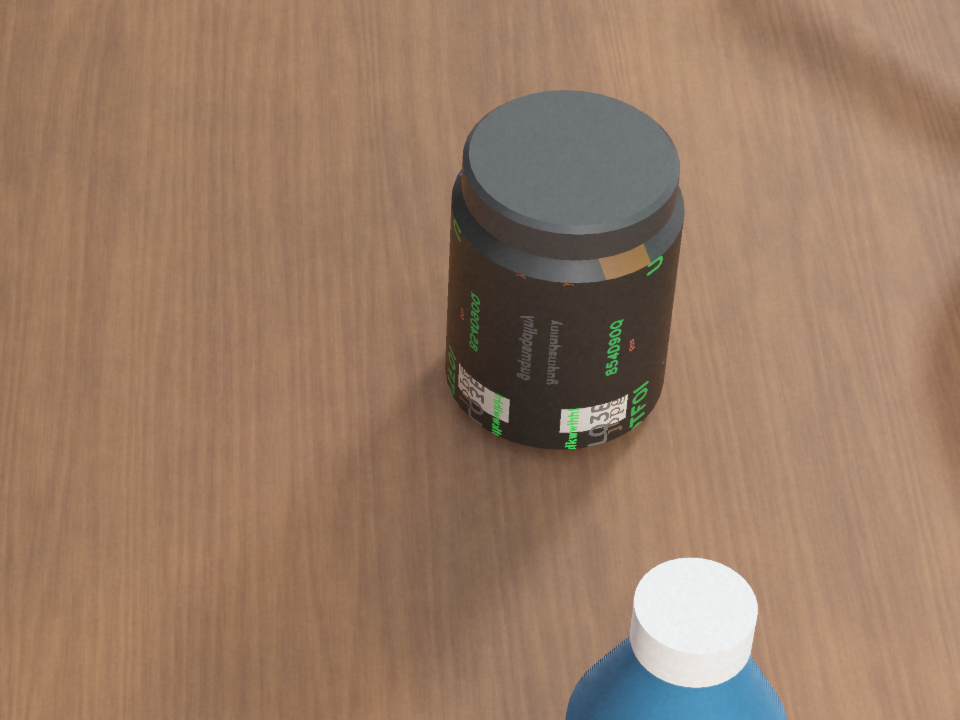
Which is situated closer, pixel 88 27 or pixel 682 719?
pixel 682 719

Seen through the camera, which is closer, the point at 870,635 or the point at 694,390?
the point at 870,635

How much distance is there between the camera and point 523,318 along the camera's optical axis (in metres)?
0.835

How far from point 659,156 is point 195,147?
226 millimetres

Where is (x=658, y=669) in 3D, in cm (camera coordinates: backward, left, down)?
(-62.7, -4.3, 7.5)

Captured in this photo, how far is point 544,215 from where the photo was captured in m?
0.812

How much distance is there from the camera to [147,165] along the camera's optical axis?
978mm

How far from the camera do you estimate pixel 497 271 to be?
82.7 cm

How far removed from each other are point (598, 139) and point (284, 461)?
0.153 meters

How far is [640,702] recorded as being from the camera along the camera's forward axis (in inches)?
25.11

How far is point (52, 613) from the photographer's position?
0.826 metres

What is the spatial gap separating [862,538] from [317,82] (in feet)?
0.977

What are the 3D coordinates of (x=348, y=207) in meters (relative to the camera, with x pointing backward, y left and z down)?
(-0.966, 0.049, -0.057)

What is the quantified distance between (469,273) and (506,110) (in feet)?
0.181

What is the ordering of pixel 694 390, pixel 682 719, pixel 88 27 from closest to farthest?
pixel 682 719 < pixel 694 390 < pixel 88 27

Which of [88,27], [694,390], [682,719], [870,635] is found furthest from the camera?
[88,27]

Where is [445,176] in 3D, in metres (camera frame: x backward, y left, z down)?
(-0.980, 0.013, -0.069)

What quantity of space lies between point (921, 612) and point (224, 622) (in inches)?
8.83

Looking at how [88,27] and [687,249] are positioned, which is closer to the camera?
[687,249]

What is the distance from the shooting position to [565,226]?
809 mm

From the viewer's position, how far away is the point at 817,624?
2.735 feet

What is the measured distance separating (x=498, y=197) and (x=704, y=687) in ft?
0.762

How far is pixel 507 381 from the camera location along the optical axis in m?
0.858
